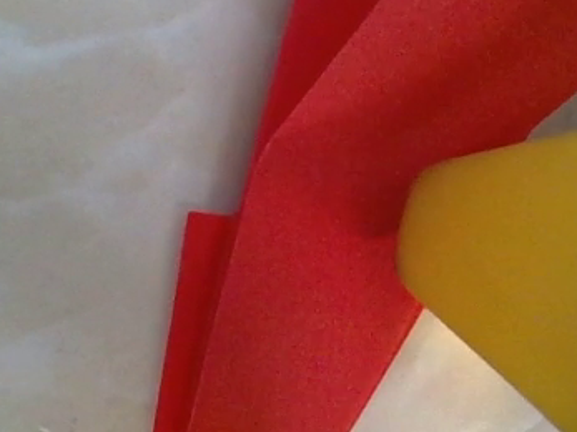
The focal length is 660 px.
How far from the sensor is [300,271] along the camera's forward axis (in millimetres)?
84

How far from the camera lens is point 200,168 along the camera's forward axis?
0.076 m

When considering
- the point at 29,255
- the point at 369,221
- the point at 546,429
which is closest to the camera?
the point at 29,255

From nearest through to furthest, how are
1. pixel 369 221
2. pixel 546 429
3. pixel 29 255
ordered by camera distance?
pixel 29 255 → pixel 369 221 → pixel 546 429

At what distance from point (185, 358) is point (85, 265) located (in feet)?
0.057

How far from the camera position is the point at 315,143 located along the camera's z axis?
81 mm

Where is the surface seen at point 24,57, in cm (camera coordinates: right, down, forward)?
(-2.5, -1.5, 6.4)

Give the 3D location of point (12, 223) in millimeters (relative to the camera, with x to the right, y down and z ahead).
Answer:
(-28, 1, 65)

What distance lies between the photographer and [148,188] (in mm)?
73

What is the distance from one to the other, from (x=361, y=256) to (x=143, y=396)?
1.34 inches

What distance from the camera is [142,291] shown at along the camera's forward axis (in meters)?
0.074

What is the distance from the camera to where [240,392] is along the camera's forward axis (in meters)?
0.082

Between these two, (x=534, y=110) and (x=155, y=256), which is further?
(x=534, y=110)

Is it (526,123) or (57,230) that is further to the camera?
(526,123)

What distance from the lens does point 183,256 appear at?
2.99 inches

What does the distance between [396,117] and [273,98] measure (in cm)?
1.8

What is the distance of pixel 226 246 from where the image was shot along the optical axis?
0.257 feet

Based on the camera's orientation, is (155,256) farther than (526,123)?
No

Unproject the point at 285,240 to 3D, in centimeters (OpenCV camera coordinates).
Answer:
(0.0, 0.3, 8.2)

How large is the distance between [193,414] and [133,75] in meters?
0.041

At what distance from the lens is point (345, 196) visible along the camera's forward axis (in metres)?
0.085
